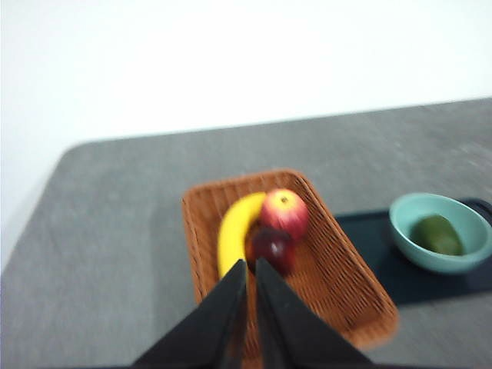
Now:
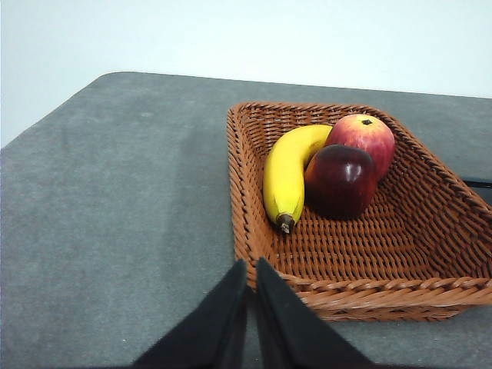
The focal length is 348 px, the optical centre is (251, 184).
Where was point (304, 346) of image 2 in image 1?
on the gripper
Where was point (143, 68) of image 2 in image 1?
[98, 139]
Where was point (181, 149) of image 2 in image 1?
[150, 230]
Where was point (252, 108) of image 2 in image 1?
[200, 192]
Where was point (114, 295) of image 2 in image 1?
out of view
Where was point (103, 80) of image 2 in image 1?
[66, 161]
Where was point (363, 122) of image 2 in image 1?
[281, 201]
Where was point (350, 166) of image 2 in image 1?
[274, 245]
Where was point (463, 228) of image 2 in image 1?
[351, 280]
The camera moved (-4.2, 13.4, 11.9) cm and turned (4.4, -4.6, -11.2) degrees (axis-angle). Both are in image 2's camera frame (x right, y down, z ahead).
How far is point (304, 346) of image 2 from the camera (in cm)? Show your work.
In image 1: it moves with the camera, so can't triangulate
Estimated depth ≈ 7.2 cm
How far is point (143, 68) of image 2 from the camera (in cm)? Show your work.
In image 1: (98, 139)
Lens distortion: small
Corrected for the turn = (98, 139) rotated by (-4.4, 4.6, 11.2) degrees = (140, 142)
Shift in y = 142 - 68 = 74 px
Pixels from centre = 142 - 184 = -42 px
Depth = (focal length * move down - pixels from centre * move ahead) / shift = (348 * 13.4 - (-42) * 11.9) / 74 = (4663.2 - (-499.8)) / 74 = 5163 / 74 = 69.8 cm
